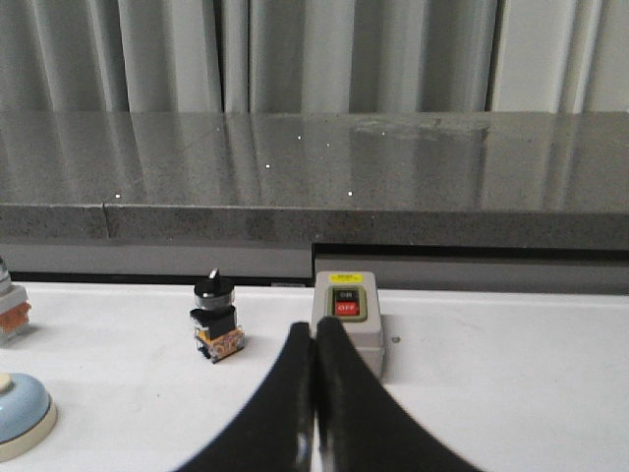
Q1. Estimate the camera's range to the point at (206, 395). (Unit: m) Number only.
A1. 0.388

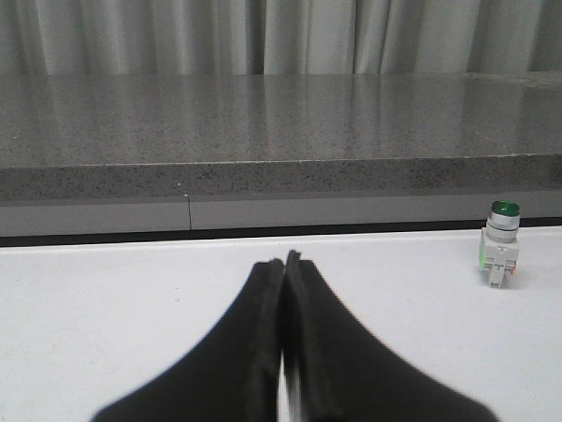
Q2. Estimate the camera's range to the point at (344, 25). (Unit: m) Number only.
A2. 1.049

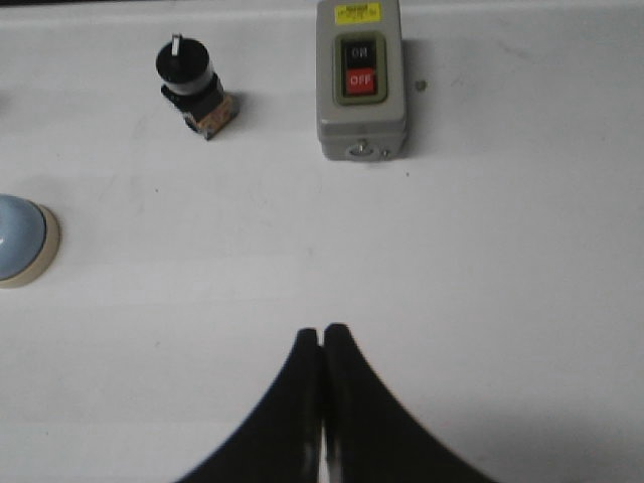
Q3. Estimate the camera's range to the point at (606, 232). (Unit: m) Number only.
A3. 0.329

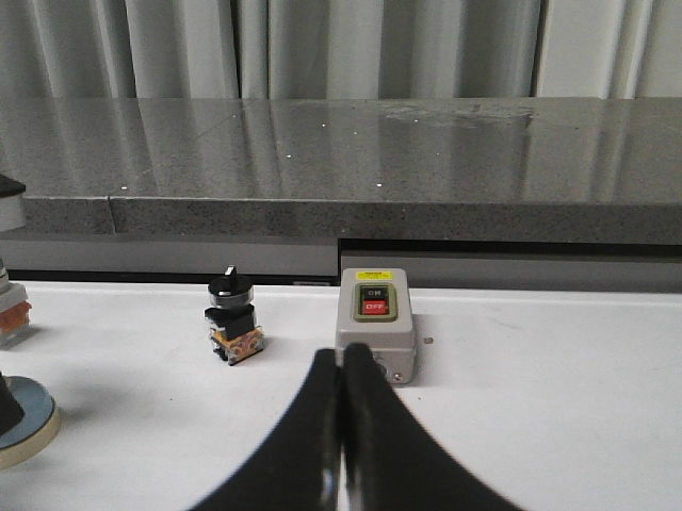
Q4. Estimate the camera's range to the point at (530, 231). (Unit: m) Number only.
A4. 0.490

